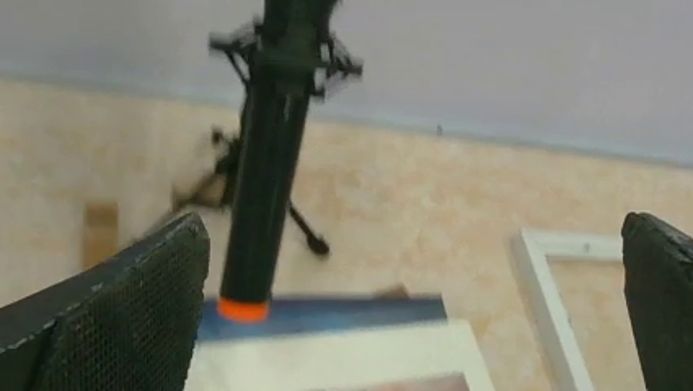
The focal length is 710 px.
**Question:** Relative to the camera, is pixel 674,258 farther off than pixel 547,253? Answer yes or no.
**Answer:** No

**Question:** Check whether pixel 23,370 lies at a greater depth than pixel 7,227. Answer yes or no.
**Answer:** No

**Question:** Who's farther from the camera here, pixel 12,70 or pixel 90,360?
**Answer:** Pixel 12,70

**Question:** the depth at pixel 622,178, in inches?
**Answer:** About 34.2 inches

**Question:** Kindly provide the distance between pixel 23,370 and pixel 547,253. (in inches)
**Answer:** About 27.2 inches

